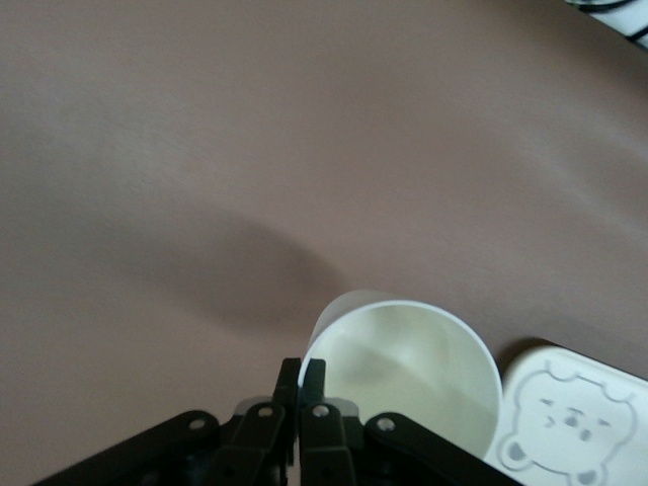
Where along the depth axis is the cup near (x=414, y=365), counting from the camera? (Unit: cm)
19.7

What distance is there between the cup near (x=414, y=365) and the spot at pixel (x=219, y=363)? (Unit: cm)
14.6

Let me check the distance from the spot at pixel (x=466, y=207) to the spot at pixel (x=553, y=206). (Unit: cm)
6.7

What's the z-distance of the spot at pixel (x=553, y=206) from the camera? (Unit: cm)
28.7

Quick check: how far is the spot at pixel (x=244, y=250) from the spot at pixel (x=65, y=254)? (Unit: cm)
12.0

